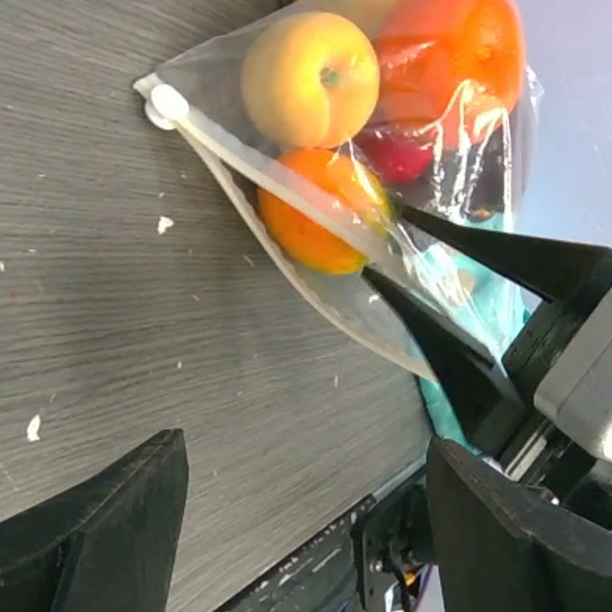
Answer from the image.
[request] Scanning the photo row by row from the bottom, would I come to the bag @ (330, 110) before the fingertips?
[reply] No
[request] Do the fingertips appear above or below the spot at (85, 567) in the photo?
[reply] Above
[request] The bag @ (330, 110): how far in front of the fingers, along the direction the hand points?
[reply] Around 19.0 cm
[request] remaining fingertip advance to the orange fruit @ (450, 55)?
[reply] Around 21.9 cm
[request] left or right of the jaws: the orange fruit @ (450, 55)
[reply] Right
